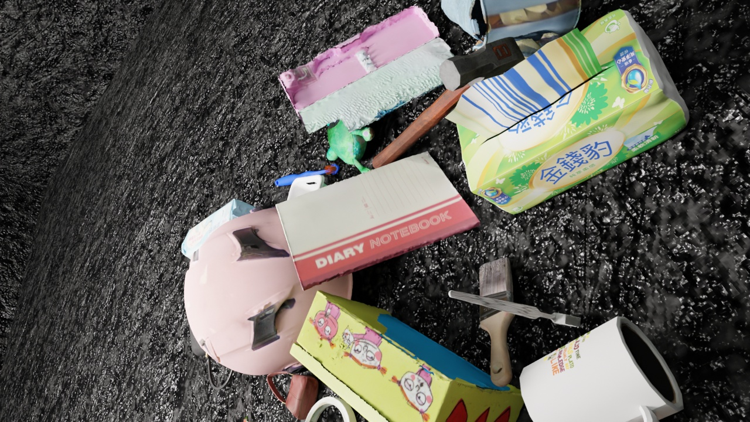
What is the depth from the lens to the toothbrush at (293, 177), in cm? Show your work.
Edge pixels: (274, 183), (339, 167)
True size parallel to the image plane ≈ 11.3 cm
Apparent size = √((339 − 274)² + (183 − 167)²) = 67 px
Focal length ≈ 540 px
Distance = focal length × true size ÷ apparent size = 540 × 11.3 ÷ 67 = 91.1 cm
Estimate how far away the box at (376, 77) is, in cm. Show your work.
Edge pixels: (297, 115), (441, 38)
True size parallel to the image plane ≈ 22.6 cm
Apparent size = √((441 − 297)² + (115 − 38)²) = 163 px
Distance = focal length × true size ÷ apparent size = 540 × 22.6 ÷ 163 = 74.9 cm
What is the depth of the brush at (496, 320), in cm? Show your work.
Edge pixels: (496, 259), (496, 385)
True size parallel to the image plane ≈ 12.0 cm
Apparent size = 385 − 259 = 126 px
Distance = focal length × true size ÷ apparent size = 540 × 12.0 ÷ 126 = 51.4 cm
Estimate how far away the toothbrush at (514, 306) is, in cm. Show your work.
Edge pixels: (448, 294), (580, 322)
True size parallel to the image plane ≈ 10.6 cm
Apparent size = √((580 − 448)² + (322 − 294)²) = 135 px
Distance = focal length × true size ÷ apparent size = 540 × 10.6 ÷ 135 = 42.4 cm
